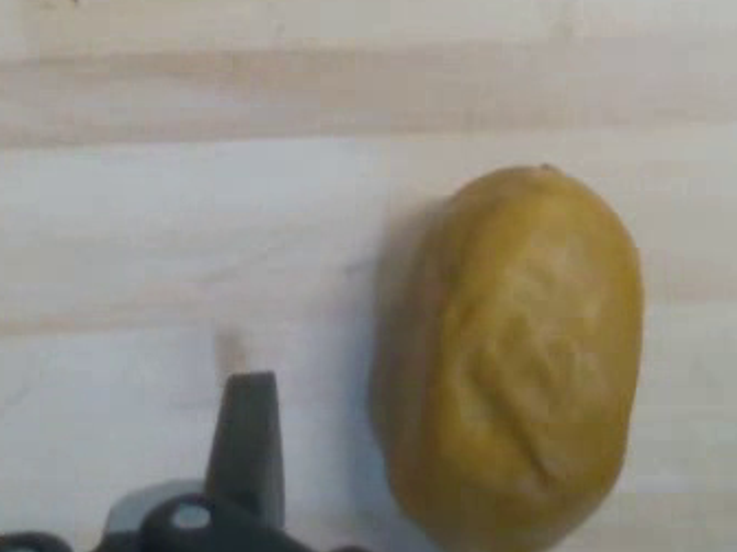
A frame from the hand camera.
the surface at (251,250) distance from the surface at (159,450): 5.4 centimetres
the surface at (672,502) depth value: 34.4 centimetres
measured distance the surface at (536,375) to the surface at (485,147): 8.6 centimetres
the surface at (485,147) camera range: 34.9 centimetres
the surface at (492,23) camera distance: 35.3 centimetres
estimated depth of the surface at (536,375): 28.2 centimetres
